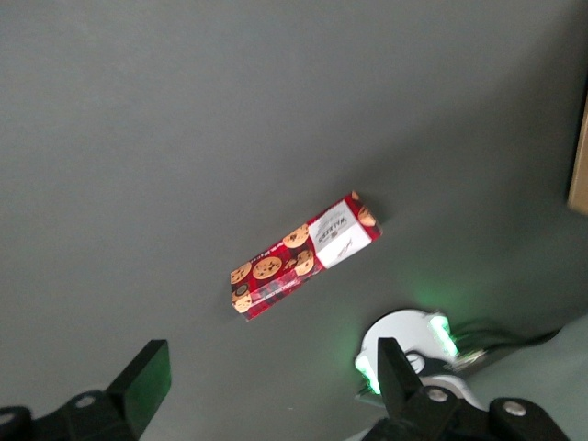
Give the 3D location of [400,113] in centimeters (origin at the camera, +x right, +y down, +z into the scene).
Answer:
(14.9, -16.2, 51.4)

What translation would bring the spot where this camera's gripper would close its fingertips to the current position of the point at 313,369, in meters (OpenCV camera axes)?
(0.045, 0.231, 0.533)

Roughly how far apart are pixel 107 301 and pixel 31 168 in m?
0.23

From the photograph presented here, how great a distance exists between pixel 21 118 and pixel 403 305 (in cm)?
65.5

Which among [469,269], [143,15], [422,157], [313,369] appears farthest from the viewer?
[313,369]

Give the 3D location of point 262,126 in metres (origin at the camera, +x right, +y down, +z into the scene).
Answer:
(-0.048, -0.139, 0.499)

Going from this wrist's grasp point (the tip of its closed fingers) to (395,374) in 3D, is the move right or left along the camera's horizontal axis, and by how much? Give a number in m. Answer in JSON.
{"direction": "right", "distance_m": 0.045}

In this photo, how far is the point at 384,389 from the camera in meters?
0.14

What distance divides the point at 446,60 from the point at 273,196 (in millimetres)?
310

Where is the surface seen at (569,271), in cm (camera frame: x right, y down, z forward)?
(51.5, 8.7, 67.0)

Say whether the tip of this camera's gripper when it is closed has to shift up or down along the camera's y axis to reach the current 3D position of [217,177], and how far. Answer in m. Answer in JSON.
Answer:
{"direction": "up", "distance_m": 0.122}

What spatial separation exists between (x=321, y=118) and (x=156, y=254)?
12.85 inches

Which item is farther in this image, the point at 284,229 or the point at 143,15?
the point at 284,229

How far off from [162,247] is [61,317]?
0.710ft

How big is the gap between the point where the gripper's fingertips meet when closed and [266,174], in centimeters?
38.7

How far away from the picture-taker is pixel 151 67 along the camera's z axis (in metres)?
0.45

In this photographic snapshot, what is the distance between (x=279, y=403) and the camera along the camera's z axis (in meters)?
0.72

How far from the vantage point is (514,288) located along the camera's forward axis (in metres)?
0.67

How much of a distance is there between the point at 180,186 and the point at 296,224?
0.18 m

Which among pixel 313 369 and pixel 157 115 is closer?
pixel 157 115

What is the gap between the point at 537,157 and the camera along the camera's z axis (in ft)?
1.86

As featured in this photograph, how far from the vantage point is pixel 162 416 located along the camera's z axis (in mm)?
702

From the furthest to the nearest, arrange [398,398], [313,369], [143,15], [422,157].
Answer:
[313,369] → [422,157] → [143,15] → [398,398]

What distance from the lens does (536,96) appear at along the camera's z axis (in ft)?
1.73

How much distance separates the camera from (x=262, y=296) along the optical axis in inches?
19.99

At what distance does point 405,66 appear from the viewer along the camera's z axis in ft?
1.60

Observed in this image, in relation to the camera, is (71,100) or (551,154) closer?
(71,100)
